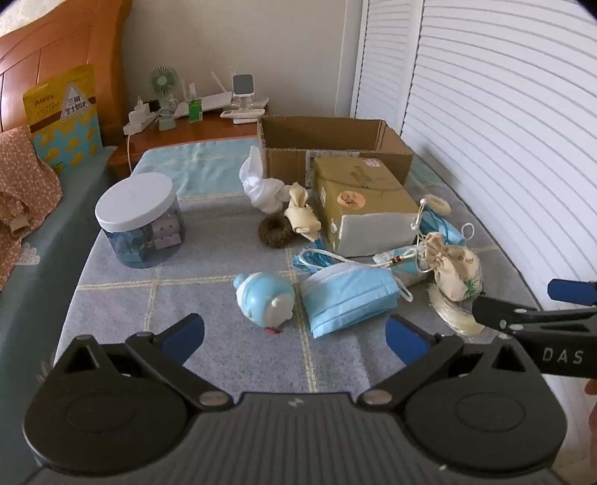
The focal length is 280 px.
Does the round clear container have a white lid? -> Yes, the container is topped with a white lid.
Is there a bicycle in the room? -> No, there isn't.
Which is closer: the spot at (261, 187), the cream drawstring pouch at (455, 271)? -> the cream drawstring pouch
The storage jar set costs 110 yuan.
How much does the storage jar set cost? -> The storage jar set costs 110 yuan.
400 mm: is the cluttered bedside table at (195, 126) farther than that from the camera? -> yes
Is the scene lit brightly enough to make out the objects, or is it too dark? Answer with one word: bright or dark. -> Bright
